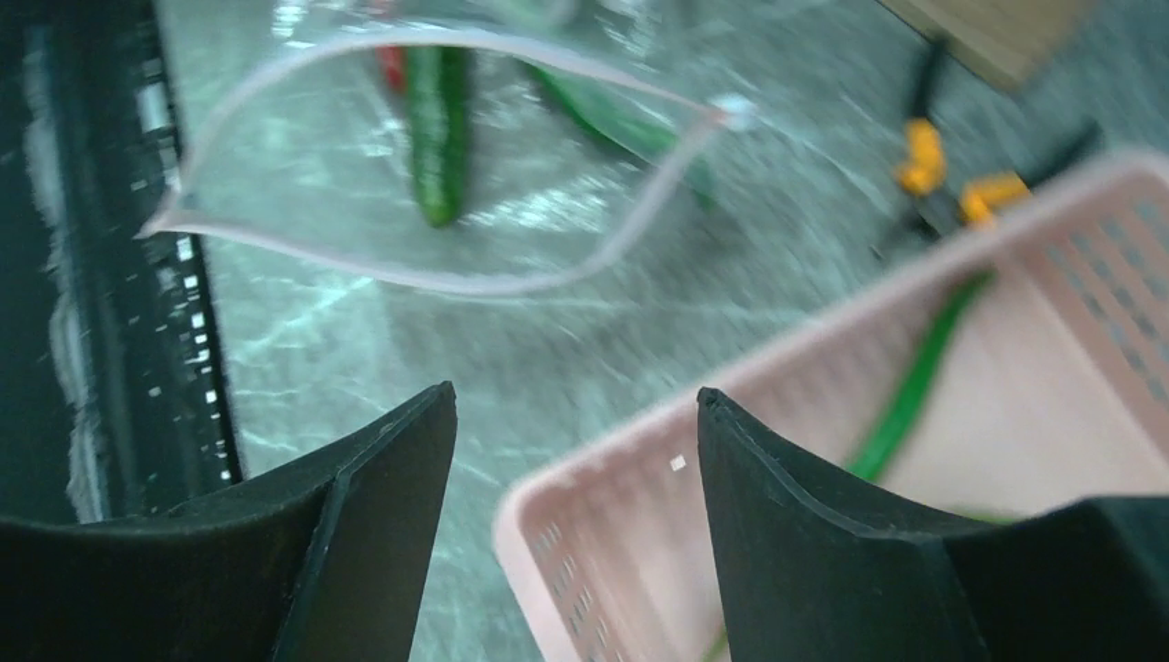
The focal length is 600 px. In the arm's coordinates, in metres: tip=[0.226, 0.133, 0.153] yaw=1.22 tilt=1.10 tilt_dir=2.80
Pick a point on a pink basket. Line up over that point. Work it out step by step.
Pink basket: at (1045, 419)
Going straight down, the gripper lands at: (593, 434)
Offset right in the image ≈ 0.219 m
Offset up in the image ≈ 0.006 m
Image right, in the arm's axes = (cos(yaw), sin(yaw)) = (cos(1.22), sin(1.22)) = (0.344, 0.939)
Image up, in the arm's axes = (-sin(yaw), cos(yaw)) = (-0.939, 0.344)
Move = offset right × image right + offset up × image up = 0.219 × (0.344, 0.939) + 0.006 × (-0.939, 0.344) = (0.070, 0.208) m
Goal = tip + move = (0.226, 0.133) + (0.070, 0.208) = (0.296, 0.341) m
Distance to move = √(0.070² + 0.208²) = 0.219 m
Lined up before the move (within 0.02 m)? 0.219 ≥ 0.02, so no
